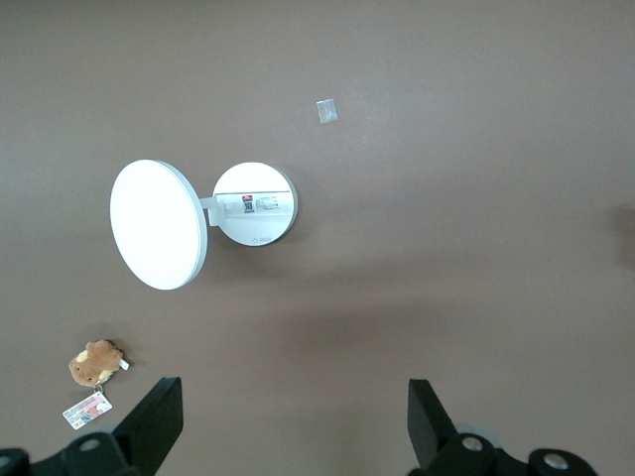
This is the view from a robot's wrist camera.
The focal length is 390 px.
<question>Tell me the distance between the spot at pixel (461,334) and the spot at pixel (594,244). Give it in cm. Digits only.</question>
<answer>22.2</answer>
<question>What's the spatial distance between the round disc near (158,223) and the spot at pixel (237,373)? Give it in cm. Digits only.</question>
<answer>36.0</answer>
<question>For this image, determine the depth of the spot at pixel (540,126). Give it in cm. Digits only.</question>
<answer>51.3</answer>
